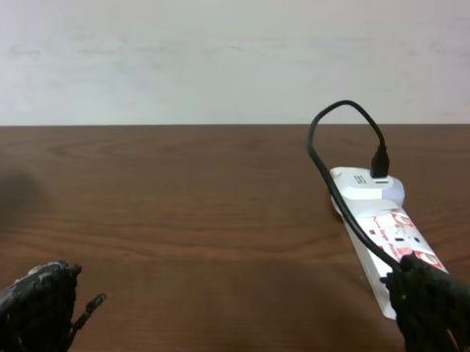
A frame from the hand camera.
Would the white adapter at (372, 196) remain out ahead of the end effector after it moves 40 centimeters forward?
No
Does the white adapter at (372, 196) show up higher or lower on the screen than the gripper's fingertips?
Higher
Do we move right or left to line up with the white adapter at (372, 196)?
Right
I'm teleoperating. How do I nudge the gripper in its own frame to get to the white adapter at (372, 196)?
15.0 centimeters to the right, 8.7 centimeters down and 22.1 centimeters forward
